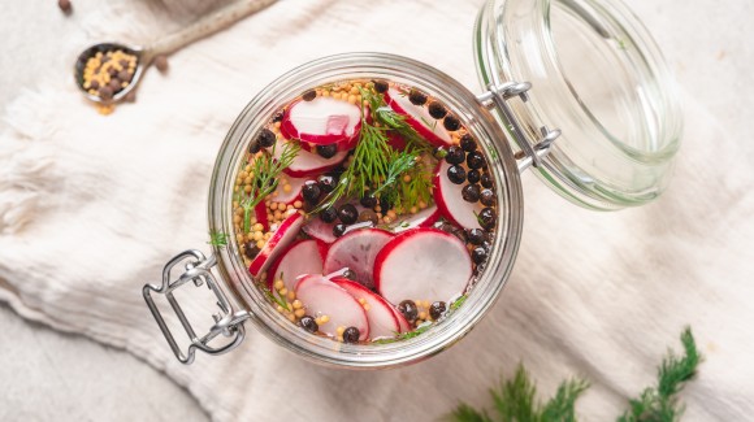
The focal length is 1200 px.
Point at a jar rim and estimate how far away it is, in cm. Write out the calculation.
Location: (468, 118)
Edges: (341, 56), (395, 365)
Size in pixels = √((395 − 341)² + (365 − 56)²) = 314 px
True size ≈ 9.8 cm
Depth = focal length × true size / size in pixels = 1200 × 9.8 / 314 = 37.5 cm
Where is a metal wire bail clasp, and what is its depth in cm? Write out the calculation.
Location: (221, 318)
Edges: (170, 260), (222, 352)
Size in pixels = √((222 − 170)² + (352 − 260)²) = 106 px
True size ≈ 3.2 cm
Depth = focal length × true size / size in pixels = 1200 × 3.2 / 106 = 36.2 cm
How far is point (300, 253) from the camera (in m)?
0.376
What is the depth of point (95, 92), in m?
0.447
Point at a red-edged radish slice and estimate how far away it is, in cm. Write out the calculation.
Location: (423, 266)
Edges: (375, 273), (471, 261)
Size in pixels = √((471 − 375)² + (273 − 261)²) = 97 px
True size ≈ 3.0 cm
Depth = focal length × true size / size in pixels = 1200 × 3.0 / 97 = 37.1 cm
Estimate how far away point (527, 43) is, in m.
0.379
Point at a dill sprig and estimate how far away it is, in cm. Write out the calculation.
Location: (265, 178)
Edges: (243, 231), (289, 142)
Size in pixels = √((289 − 243)² + (231 − 142)²) = 100 px
True size ≈ 3.2 cm
Depth = focal length × true size / size in pixels = 1200 × 3.2 / 100 = 38.4 cm
